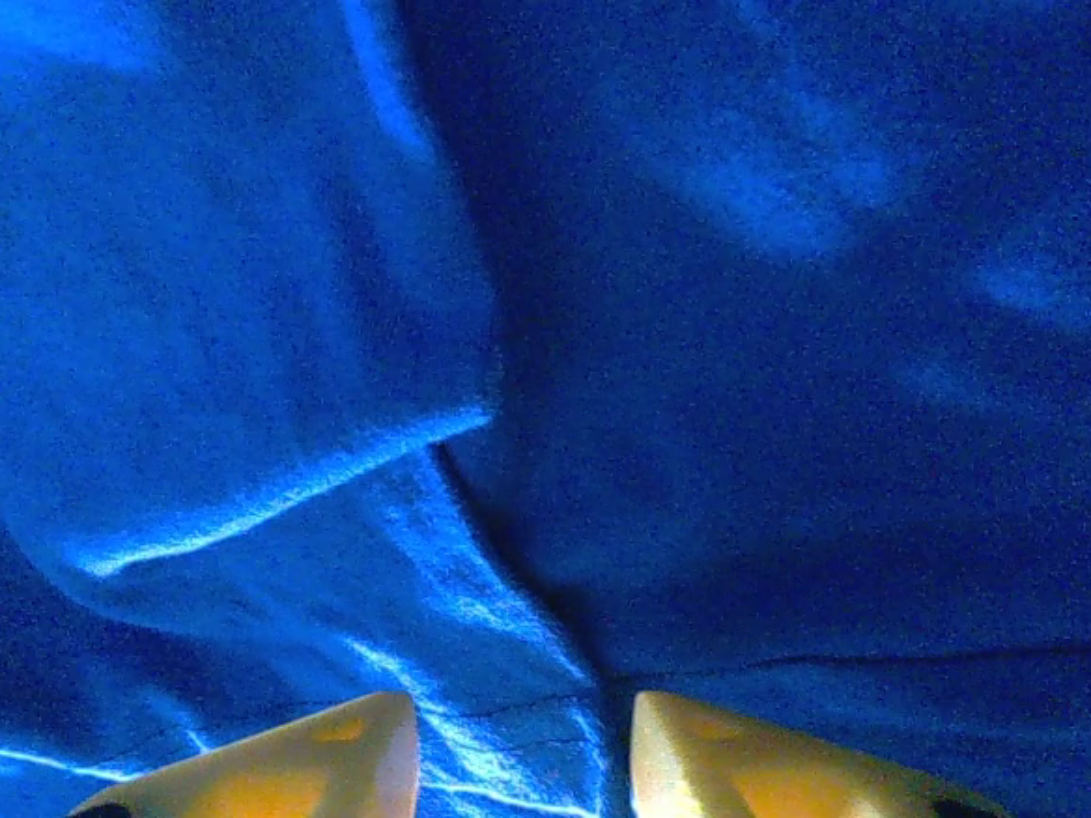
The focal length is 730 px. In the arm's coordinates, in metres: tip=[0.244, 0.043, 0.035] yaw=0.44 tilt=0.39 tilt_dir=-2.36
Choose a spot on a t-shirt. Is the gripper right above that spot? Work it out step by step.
T-shirt: pixel (753, 374)
Going straight down, the gripper lands at: (556, 652)
Offset right in the picture ≈ 0.020 m
Offset up in the picture ≈ 0.044 m
Picture right, in the arm's axes = (cos(yaw), sin(yaw)) = (cos(0.44), sin(0.44)) = (0.905, 0.426)
Picture up, in the arm's axes = (-sin(yaw), cos(yaw)) = (-0.426, 0.905)
Move = offset right × picture right + offset up × picture up = 0.020 × (0.905, 0.426) + 0.044 × (-0.426, 0.905) = (-0.001, 0.048) m
New position = tip + move = (0.244, 0.043) + (-0.001, 0.048) = (0.243, 0.091) m
Distance to move = √((-0.001)² + 0.048²) = 0.048 m
Lined up (within 0.02 m)? 0.048 ≥ 0.02, so no
